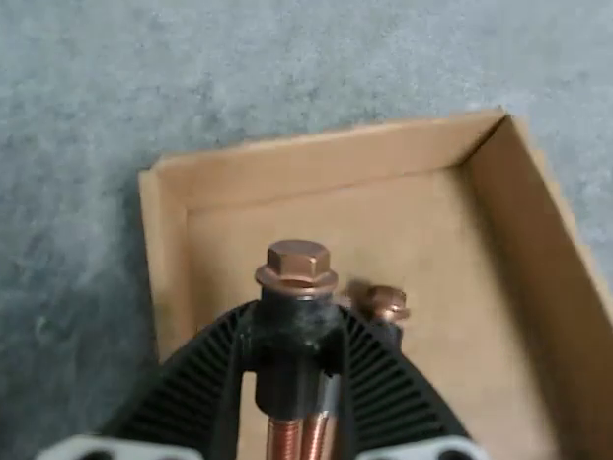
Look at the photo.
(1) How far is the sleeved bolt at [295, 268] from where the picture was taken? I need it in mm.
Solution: 114 millimetres
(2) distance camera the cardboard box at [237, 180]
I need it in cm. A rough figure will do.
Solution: 19 centimetres
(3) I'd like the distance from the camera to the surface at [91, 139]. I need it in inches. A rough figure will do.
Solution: 9 inches
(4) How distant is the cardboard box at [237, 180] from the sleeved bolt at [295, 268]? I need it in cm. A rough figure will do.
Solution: 9 centimetres
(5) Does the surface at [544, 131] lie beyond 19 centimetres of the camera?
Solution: yes
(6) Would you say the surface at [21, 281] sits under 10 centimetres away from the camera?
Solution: no
